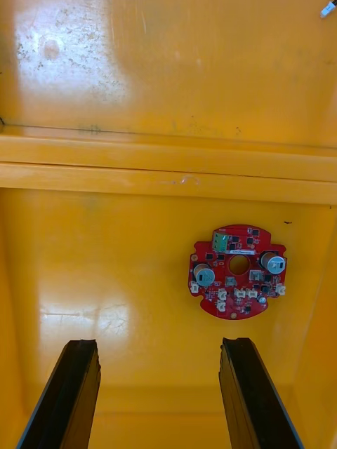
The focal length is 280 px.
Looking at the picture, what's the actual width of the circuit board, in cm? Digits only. 9.0
